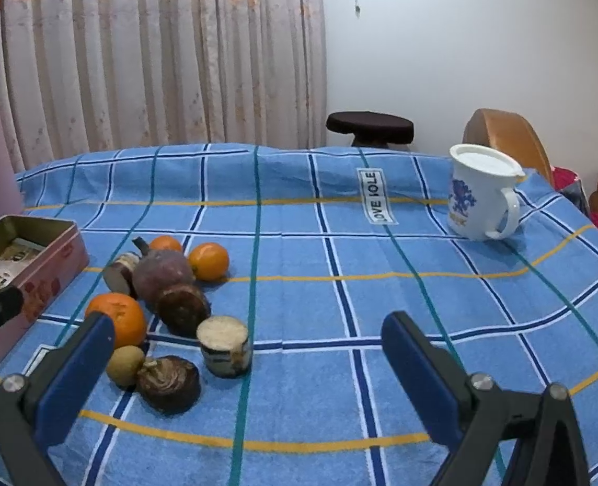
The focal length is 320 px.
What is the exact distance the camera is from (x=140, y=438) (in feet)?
0.477

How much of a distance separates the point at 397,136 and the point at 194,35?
4.582ft

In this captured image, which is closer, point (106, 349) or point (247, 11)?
point (106, 349)

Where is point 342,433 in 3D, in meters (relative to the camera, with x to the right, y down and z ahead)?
(0.029, 0.110, 0.162)

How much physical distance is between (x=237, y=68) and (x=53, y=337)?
5.743 feet

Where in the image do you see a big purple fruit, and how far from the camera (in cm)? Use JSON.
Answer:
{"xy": [162, 274], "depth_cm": 22.7}

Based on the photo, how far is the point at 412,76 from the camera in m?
2.182

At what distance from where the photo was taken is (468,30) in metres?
1.825

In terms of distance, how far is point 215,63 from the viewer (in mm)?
1394

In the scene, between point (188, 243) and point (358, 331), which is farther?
point (188, 243)

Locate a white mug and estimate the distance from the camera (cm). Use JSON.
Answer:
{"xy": [484, 193], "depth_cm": 32.3}

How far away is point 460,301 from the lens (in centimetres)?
26.4

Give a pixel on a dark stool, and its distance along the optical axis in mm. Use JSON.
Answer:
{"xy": [369, 127], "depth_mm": 1958}

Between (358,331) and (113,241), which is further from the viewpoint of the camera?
(113,241)

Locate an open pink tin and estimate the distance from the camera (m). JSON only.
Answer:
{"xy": [53, 269], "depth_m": 0.234}

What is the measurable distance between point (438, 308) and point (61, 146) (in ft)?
4.127

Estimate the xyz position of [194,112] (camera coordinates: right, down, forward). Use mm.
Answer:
(-481, -619, 1358)

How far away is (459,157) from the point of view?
0.342 m

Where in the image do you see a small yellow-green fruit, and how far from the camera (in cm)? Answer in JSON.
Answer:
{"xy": [126, 366], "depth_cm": 17.2}

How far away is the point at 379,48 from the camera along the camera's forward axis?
2.159 meters

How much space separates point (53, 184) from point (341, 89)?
2.445m

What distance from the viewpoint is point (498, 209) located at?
1.081ft
